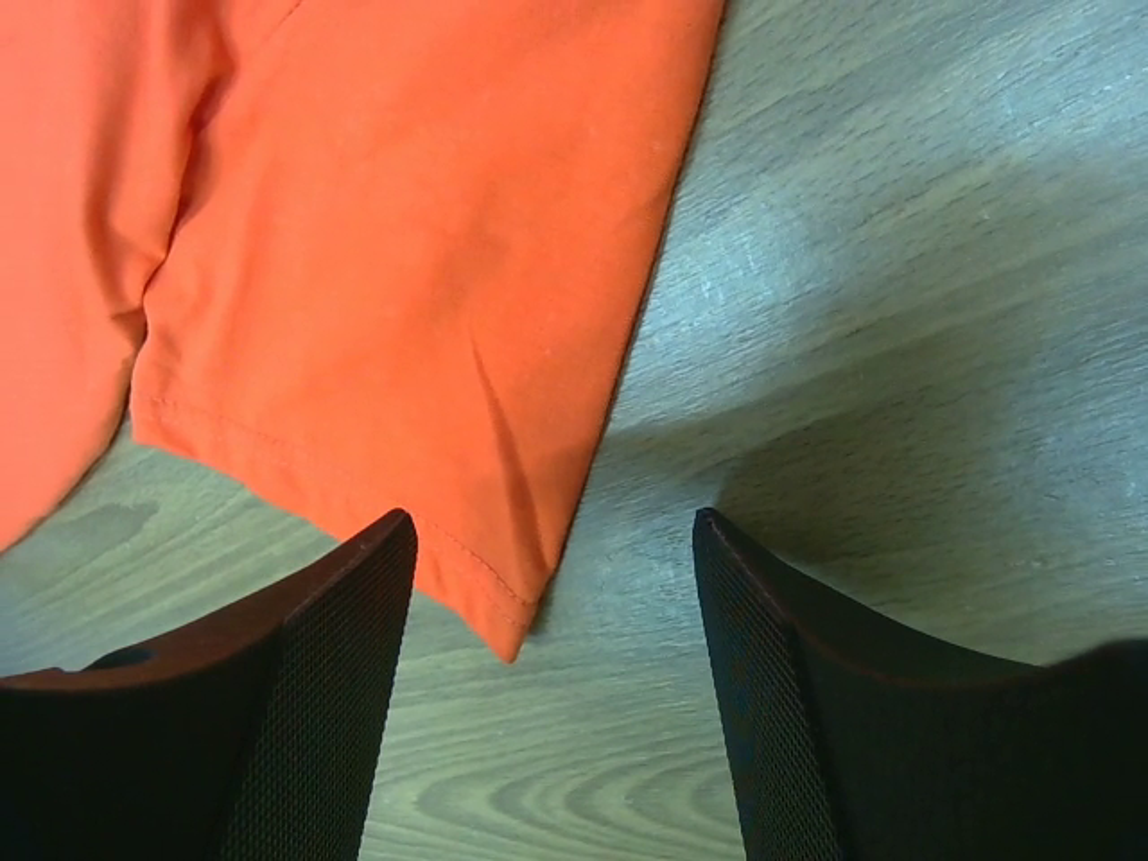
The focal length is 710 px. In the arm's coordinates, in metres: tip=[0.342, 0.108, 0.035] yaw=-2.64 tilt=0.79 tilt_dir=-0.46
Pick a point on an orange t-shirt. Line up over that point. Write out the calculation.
Orange t-shirt: at (352, 232)
Where the gripper would land: (600, 496)
Offset right in the image ≈ -0.071 m
Offset up in the image ≈ 0.063 m
Image right, in the arm's axes = (cos(yaw), sin(yaw)) = (cos(-2.64), sin(-2.64)) = (-0.877, -0.481)
Image up, in the arm's axes = (-sin(yaw), cos(yaw)) = (0.481, -0.877)
Move = offset right × image right + offset up × image up = -0.071 × (-0.877, -0.481) + 0.063 × (0.481, -0.877) = (0.093, -0.021) m
New position = tip + move = (0.342, 0.108) + (0.093, -0.021) = (0.435, 0.087) m
Length of the move = √(0.093² + (-0.021)²) = 0.095 m
Lined up before the move (within 0.02 m)? 0.095 ≥ 0.02, so no
